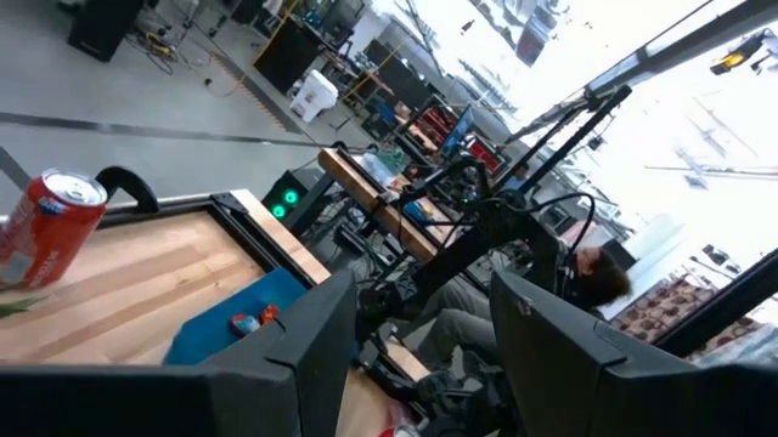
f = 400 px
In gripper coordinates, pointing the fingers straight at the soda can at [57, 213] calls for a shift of 33.1 centimeters left and 6.4 centimeters down.
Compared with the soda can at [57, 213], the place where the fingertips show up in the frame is lower.
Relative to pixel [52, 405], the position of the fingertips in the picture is higher.
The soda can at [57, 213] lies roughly 42.4 centimeters from the fingertips.
